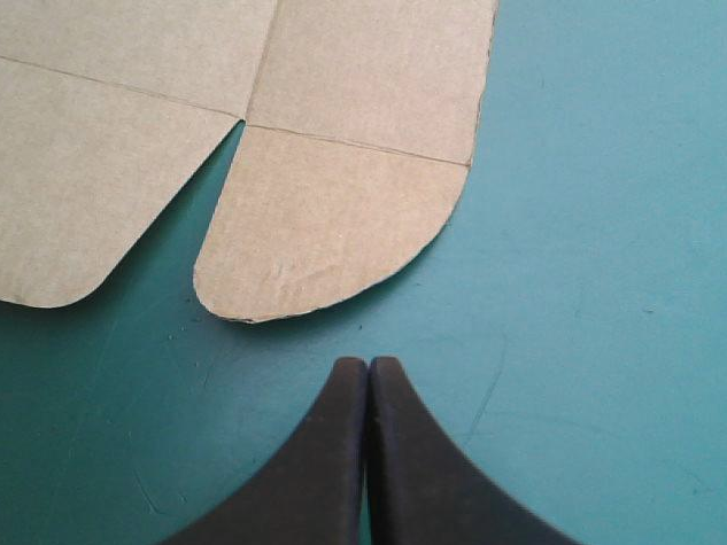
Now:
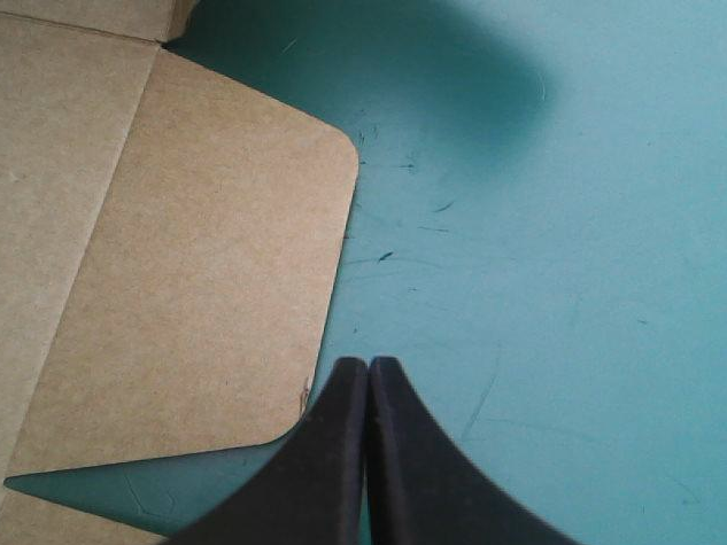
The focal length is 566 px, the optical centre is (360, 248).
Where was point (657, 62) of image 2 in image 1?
[658, 51]
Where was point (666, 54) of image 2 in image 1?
[667, 43]
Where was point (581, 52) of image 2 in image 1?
[582, 43]
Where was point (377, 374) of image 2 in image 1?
on the gripper
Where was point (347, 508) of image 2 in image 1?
on the gripper
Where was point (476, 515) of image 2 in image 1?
on the gripper
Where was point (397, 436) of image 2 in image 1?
on the gripper
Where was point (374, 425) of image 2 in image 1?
on the gripper
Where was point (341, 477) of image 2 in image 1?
on the gripper
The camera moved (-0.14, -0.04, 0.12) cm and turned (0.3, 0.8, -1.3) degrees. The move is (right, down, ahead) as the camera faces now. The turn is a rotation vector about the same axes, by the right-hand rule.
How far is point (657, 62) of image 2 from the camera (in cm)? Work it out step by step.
In image 1: (658, 51)
Lens distortion: small
Without the rotation = (658, 51) rotated by (-0.3, -0.8, 1.3) degrees = (652, 62)
Disparity in x = 652 - 657 = -5 px, too small to triangulate
Depth ~ 25.2 cm
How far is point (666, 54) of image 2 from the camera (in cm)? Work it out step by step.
In image 1: (667, 43)
Lens distortion: small
Without the rotation = (667, 43) rotated by (-0.3, -0.8, 1.3) degrees = (661, 55)
Disparity in x = 661 - 666 = -5 px, too small to triangulate
Depth ~ 25.4 cm
